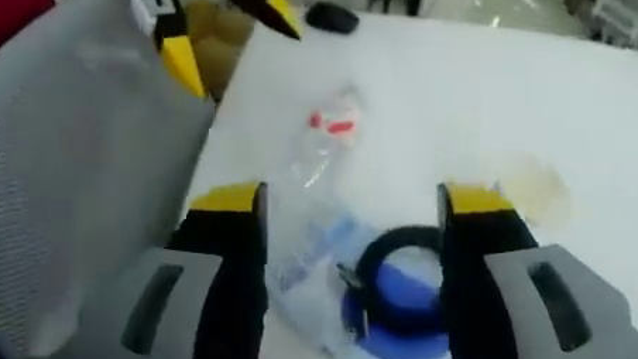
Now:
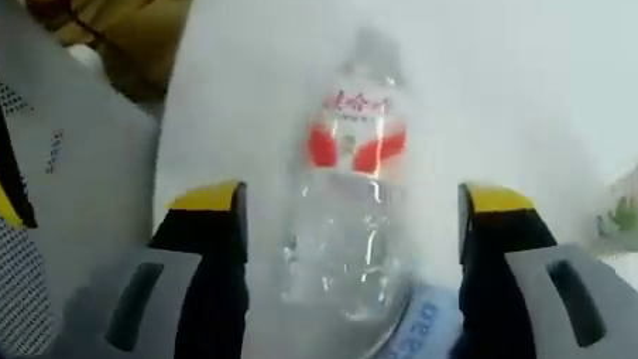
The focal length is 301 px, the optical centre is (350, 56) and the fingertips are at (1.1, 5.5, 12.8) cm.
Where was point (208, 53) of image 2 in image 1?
[247, 93]
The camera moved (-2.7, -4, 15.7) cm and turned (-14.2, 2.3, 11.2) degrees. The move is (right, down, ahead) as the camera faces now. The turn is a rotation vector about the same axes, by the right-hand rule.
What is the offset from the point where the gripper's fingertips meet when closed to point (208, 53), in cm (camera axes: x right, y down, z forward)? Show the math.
In image 1: (247, 93)
Lens distortion: too large to triangulate
Depth by eye ≈ 23.7 cm
Right of the camera ≈ -12.1 cm
Down from the camera ≈ -0.3 cm
Offset = (right, down, depth) - fingertips = (-12.1, -0.3, 23.7) - (1.1, 5.5, 12.8) = (-13.2, -5.8, 10.9) cm
Between the fingers? no
